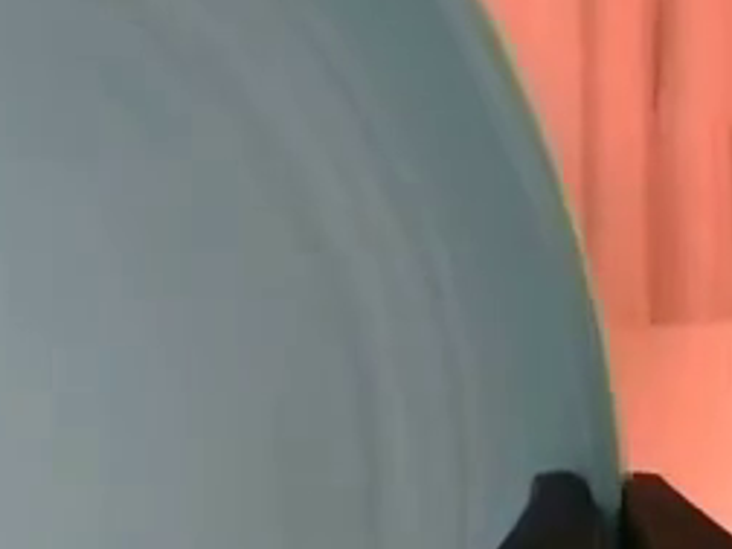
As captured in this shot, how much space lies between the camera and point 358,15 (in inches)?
5.62

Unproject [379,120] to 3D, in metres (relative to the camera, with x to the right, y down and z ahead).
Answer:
(0.003, -0.022, 0.144)

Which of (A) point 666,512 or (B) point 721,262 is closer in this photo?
(A) point 666,512

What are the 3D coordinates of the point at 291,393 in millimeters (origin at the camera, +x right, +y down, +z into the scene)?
(-11, 20, 156)

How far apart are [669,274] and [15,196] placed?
0.114 meters

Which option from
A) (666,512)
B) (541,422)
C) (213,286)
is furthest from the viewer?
(213,286)

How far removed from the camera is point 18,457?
6.75 inches

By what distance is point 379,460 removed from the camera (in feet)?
0.488

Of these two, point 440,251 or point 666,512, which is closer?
point 666,512

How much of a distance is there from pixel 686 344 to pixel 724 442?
0.020 m

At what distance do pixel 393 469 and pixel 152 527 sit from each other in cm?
4.5

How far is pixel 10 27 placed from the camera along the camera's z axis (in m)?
0.168

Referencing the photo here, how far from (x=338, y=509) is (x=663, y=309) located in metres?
0.069

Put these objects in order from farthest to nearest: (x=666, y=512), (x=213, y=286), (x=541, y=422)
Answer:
(x=213, y=286) → (x=541, y=422) → (x=666, y=512)

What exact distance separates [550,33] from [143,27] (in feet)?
0.224

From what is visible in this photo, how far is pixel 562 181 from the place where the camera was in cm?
17.1

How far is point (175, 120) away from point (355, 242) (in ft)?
0.118

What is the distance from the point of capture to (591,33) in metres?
0.169

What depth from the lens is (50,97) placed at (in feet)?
0.548

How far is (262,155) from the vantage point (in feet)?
0.507

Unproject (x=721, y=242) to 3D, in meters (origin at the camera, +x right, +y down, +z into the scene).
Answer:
(0.065, -0.006, 0.165)

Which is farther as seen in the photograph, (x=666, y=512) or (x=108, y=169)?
(x=108, y=169)

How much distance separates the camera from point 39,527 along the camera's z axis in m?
0.170
